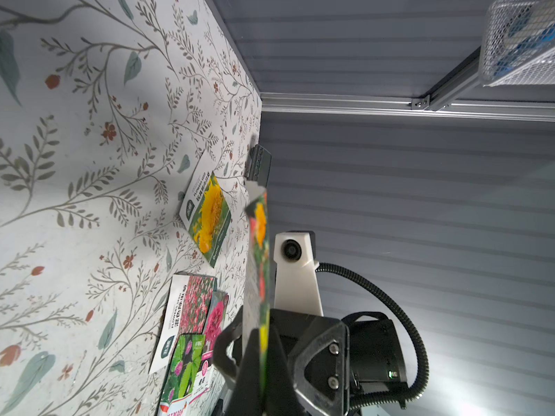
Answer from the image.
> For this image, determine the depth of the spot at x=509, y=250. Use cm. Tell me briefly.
The spot at x=509, y=250 sits 65.7 cm from the camera.
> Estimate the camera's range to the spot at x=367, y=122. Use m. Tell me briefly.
The depth of the spot at x=367, y=122 is 0.694 m.
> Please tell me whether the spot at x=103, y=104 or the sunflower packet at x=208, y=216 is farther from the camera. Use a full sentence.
Depth comparison of the spot at x=103, y=104 and the sunflower packet at x=208, y=216: the farther is the sunflower packet at x=208, y=216.
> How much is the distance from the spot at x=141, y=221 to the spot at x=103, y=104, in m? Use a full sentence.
The spot at x=141, y=221 and the spot at x=103, y=104 sit about 0.105 m from each other.
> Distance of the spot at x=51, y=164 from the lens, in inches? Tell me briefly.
The spot at x=51, y=164 is at a depth of 5.5 in.
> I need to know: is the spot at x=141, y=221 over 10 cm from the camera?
Yep
